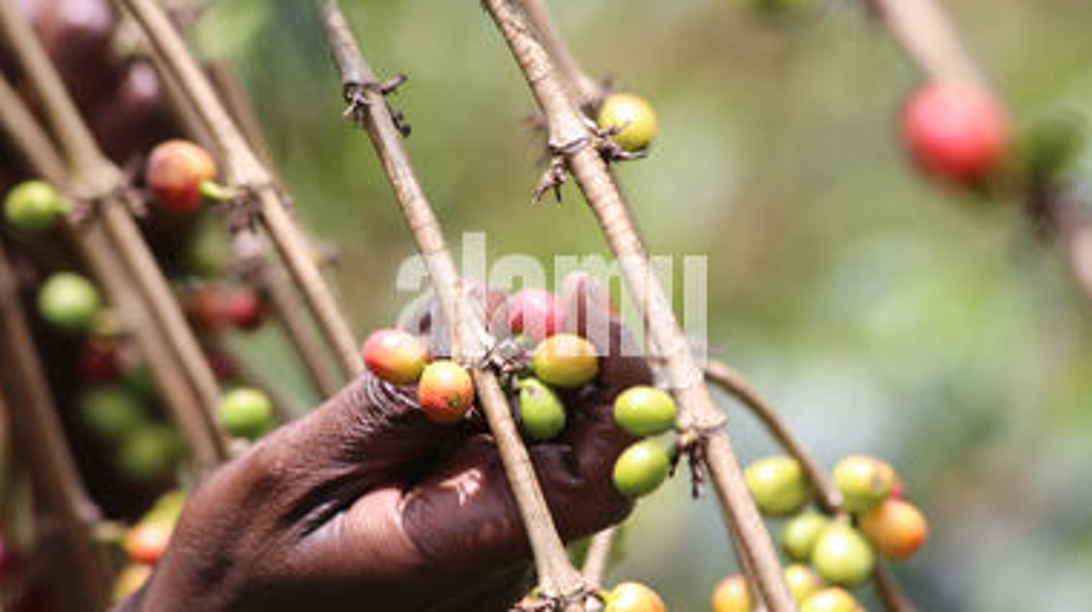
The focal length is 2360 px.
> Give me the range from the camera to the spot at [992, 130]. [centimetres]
31.7 cm
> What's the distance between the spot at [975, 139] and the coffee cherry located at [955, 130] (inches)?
0.2 in
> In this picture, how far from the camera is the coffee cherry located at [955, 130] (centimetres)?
31.4 cm
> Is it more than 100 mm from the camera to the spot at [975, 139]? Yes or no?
yes
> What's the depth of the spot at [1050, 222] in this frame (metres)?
0.312 m
